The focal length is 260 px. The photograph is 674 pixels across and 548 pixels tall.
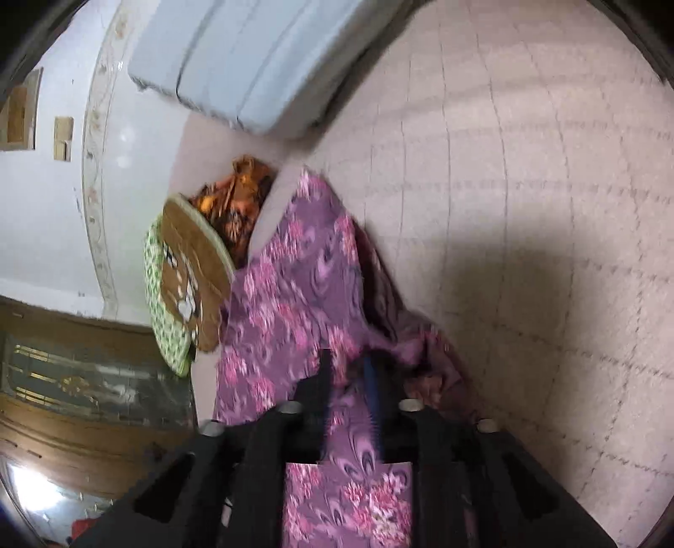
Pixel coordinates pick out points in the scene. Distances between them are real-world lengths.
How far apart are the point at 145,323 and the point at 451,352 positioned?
5.063ft

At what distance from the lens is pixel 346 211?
0.188 m

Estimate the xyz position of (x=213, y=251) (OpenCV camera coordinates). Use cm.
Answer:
(-20.6, -5.9, 37.9)

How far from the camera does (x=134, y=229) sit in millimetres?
726

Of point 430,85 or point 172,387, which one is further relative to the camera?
point 172,387

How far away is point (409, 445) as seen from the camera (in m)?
0.067

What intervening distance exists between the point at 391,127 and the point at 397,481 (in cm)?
22.4

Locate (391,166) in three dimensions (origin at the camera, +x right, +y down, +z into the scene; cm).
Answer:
(3.3, -7.9, 15.3)

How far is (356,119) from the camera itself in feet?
0.651

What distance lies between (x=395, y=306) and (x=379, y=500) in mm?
118

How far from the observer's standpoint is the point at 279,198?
34.0cm

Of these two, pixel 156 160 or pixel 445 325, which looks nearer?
pixel 445 325

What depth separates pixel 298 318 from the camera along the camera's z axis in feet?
0.690

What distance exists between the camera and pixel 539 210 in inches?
3.12

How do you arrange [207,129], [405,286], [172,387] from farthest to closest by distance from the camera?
[172,387], [207,129], [405,286]

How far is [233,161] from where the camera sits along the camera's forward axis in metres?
0.371

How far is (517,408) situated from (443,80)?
189 mm

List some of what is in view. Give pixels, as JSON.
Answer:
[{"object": "pillow", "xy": [252, 55]}]
